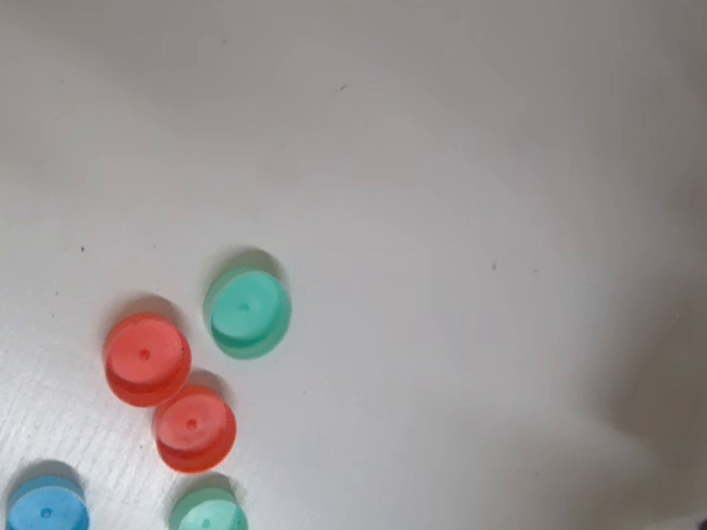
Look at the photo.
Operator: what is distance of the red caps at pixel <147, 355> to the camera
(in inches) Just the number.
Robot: 7.3
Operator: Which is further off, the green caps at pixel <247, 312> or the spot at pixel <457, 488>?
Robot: spot at pixel <457, 488>
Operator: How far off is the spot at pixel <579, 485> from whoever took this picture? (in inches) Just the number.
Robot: 11.6
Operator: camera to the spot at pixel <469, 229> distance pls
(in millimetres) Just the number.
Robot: 233
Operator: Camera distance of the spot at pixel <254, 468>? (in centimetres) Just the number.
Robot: 21.7
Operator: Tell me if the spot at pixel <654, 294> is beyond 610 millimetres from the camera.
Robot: No
